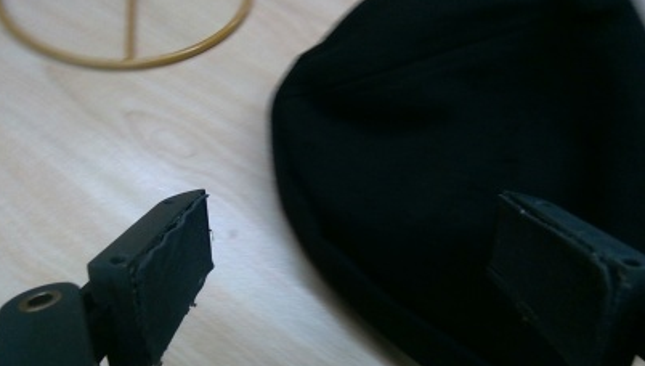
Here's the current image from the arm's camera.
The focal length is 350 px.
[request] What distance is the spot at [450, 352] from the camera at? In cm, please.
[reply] 14.3
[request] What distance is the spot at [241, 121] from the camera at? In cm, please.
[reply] 19.6
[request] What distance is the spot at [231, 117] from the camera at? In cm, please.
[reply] 19.6
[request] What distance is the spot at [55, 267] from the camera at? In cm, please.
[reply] 14.5
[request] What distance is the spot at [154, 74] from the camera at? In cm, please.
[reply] 20.3
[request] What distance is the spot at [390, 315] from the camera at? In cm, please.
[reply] 14.8
